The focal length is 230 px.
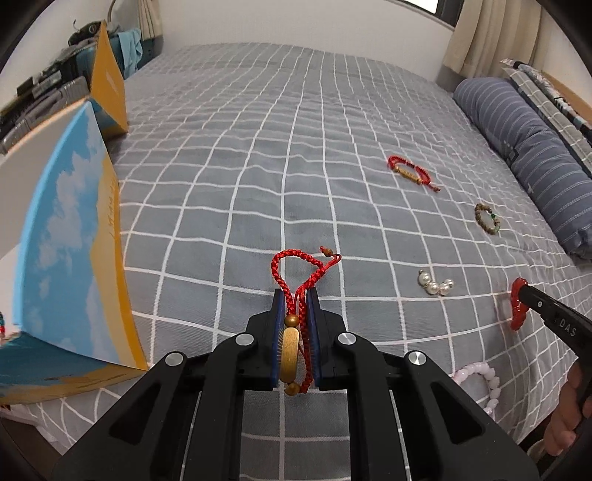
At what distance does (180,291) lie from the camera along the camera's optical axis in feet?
0.513

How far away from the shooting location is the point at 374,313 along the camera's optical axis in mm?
168

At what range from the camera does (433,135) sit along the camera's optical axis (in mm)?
458

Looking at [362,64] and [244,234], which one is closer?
[244,234]

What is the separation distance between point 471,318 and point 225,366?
23.1 cm

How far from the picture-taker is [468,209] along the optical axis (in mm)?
269

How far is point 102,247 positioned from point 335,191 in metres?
0.232

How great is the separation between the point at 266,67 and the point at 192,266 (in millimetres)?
782

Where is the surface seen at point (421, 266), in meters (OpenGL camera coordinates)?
(0.126, -0.023, -0.198)

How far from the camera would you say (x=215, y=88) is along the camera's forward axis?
467mm

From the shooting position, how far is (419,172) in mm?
304

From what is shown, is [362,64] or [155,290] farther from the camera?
[362,64]

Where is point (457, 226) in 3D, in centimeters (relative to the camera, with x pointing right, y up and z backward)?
(21.3, 2.2, -24.0)

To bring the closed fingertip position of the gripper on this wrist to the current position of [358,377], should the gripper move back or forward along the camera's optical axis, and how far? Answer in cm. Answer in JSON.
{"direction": "back", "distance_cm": 7.4}

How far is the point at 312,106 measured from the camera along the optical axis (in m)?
0.425

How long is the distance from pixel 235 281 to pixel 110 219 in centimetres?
13.7

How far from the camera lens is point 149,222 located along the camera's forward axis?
0.188 m

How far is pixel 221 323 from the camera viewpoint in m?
0.150

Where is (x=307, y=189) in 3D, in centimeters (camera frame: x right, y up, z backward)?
(1.4, 5.7, -23.9)

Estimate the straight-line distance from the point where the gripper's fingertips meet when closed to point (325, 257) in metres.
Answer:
0.071

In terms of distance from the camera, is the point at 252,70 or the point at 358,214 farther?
the point at 252,70

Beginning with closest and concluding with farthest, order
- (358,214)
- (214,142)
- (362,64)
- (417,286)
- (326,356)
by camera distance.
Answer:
(326,356) < (417,286) < (358,214) < (214,142) < (362,64)

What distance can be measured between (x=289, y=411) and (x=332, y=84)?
75.5 centimetres

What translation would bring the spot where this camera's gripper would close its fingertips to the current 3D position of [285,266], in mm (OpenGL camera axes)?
(-7, 15, -54)

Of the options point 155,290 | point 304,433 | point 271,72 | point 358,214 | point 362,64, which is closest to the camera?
point 304,433

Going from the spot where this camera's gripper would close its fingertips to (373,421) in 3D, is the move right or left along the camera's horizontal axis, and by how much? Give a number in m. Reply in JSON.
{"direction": "right", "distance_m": 0.020}

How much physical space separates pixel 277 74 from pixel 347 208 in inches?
24.58
